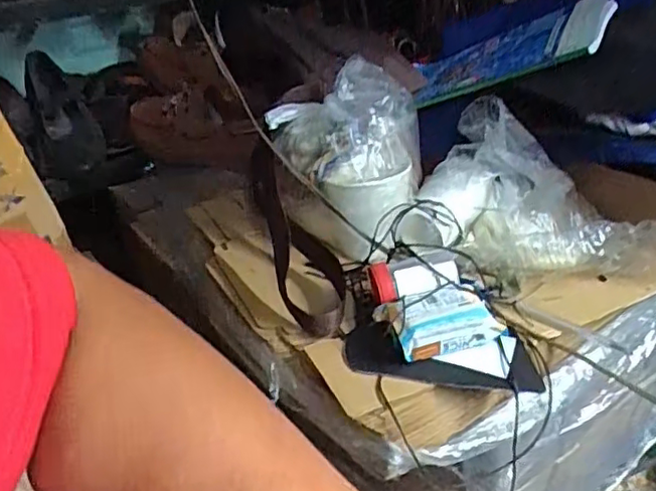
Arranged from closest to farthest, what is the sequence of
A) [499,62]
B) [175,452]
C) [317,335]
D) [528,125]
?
[175,452], [317,335], [528,125], [499,62]

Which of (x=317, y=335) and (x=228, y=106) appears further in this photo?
(x=228, y=106)

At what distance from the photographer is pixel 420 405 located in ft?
1.570

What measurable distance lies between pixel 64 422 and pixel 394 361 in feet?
0.958

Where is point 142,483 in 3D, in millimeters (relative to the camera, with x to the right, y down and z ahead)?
(-69, 89, 238)

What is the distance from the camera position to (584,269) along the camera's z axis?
0.577 m

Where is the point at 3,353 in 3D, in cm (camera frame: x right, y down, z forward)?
(-11.7, 3.9, 22.9)

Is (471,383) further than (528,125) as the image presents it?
No

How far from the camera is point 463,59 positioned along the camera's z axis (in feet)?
2.344

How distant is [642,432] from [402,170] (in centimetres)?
37.6

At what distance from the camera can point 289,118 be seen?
1.893 feet

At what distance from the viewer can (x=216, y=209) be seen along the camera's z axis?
703mm

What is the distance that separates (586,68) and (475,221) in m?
0.170

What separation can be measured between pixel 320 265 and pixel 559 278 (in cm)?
22.0

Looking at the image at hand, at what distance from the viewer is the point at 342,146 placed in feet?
1.823

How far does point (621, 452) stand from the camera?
0.656 meters

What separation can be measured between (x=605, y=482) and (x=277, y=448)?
528mm

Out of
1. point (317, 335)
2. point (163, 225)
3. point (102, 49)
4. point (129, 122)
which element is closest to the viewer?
point (317, 335)

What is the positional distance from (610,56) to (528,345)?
274mm

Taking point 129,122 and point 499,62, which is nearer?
point 499,62

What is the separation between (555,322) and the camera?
54.3 centimetres

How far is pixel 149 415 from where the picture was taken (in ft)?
0.804

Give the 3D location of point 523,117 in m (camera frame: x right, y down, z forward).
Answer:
(0.181, -0.118, 0.587)
